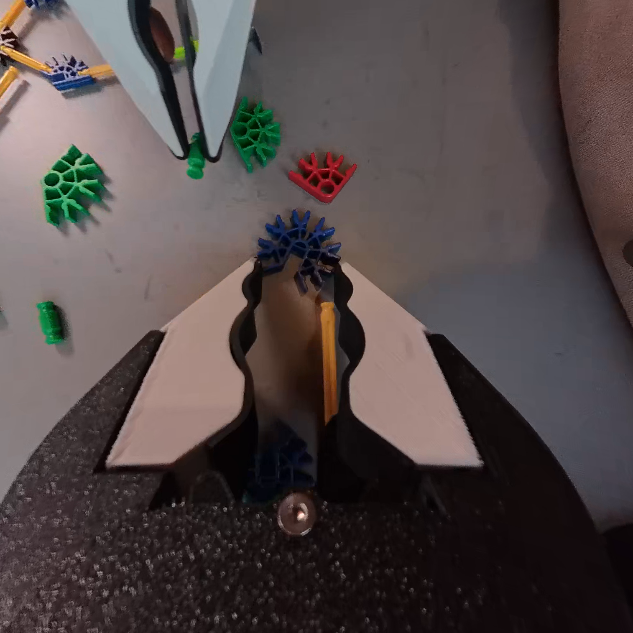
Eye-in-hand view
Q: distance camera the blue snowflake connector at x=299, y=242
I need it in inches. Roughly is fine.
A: It's 6 in away.
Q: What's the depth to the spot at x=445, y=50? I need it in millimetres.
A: 181 mm, roughly.
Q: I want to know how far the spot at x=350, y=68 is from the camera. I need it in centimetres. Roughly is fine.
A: Close to 17 cm.
